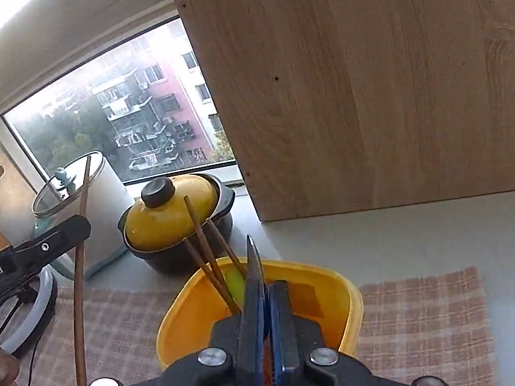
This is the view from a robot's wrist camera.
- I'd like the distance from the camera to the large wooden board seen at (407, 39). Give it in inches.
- 12.8 in
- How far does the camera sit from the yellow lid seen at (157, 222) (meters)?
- 0.454 m
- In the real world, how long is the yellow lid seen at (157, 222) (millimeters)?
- 143 mm
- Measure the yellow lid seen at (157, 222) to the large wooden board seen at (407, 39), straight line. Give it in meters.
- 0.386 m
